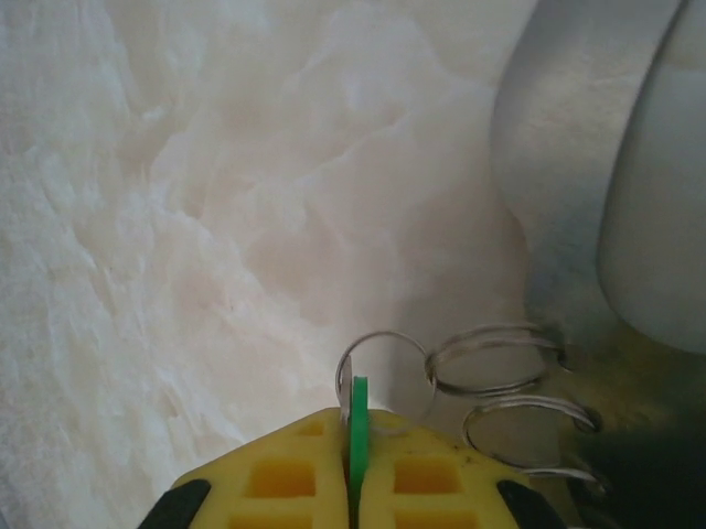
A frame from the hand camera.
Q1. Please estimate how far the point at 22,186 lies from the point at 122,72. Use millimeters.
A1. approx. 136mm

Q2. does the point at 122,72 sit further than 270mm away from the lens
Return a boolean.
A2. false

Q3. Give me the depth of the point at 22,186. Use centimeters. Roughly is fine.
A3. approx. 24cm

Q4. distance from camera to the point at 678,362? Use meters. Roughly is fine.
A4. approx. 0.07m

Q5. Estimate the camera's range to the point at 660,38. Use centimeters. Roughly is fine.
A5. approx. 6cm

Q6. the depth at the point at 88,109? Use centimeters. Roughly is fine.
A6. approx. 18cm

